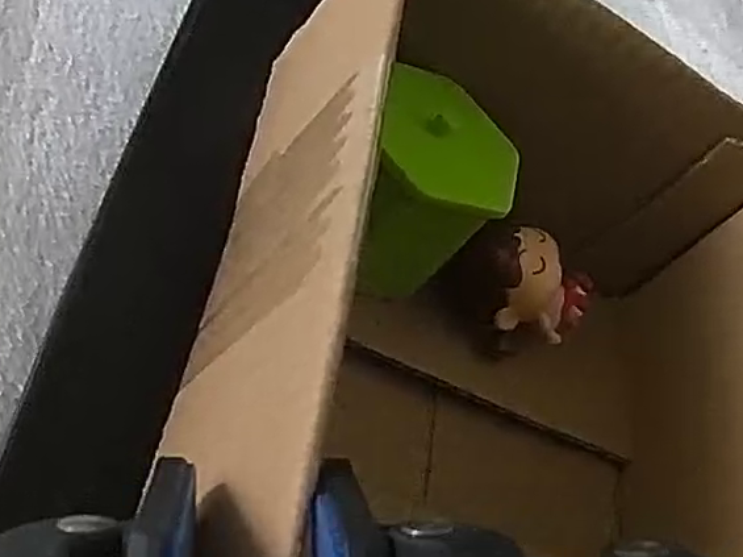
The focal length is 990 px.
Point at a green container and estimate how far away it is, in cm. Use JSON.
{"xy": [449, 167], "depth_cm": 24.7}
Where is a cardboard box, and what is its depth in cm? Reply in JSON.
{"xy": [697, 416], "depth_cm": 26.6}
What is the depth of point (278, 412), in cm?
16.1
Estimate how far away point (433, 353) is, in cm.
27.1
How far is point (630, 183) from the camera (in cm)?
28.9
